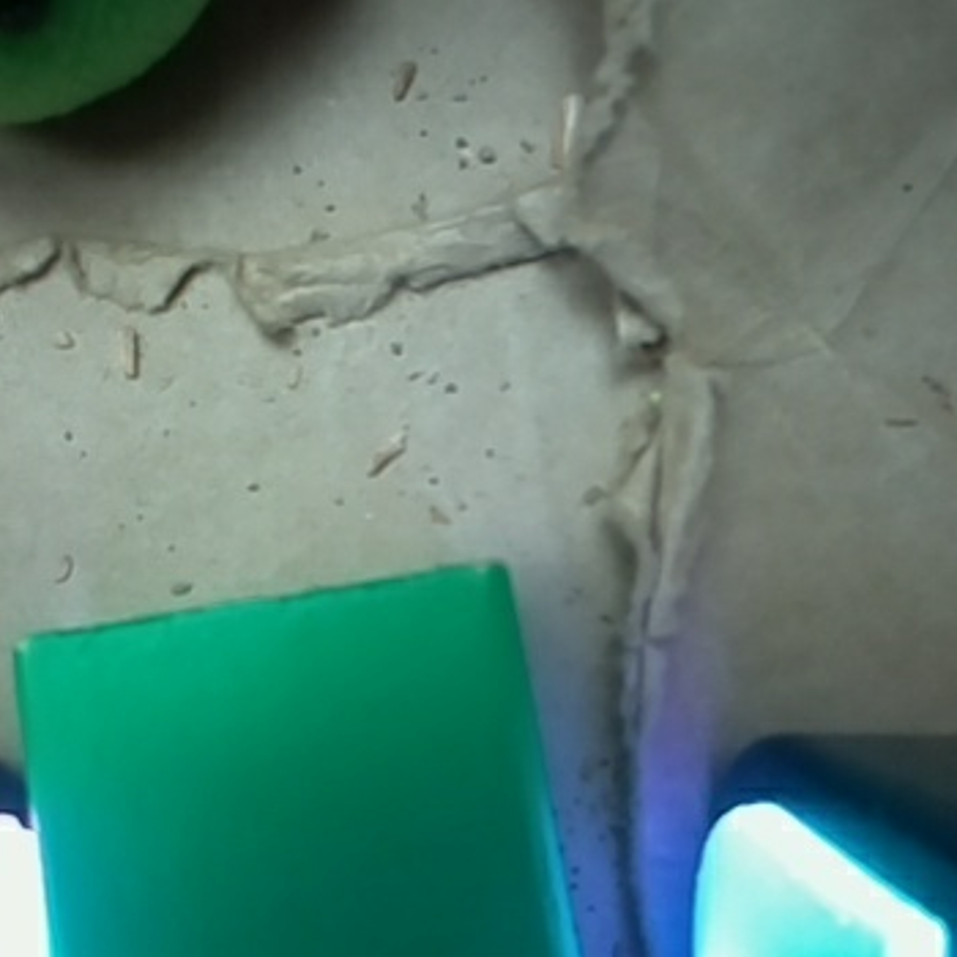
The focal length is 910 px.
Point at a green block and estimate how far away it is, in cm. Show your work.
Pixel: (313, 911)
Endpoints: (53, 925), (556, 846)
Span in the image = sqrt((556 - 53)^2 + (925 - 846)^2) = 509 px
Physical span: about 2.9 cm
Distance from the camera = focal length * physical span / span in the image = 910 * 2.9 / 509 = 5.2 cm
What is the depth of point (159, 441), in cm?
6.9
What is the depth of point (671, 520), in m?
0.07
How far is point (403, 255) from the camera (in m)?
0.07
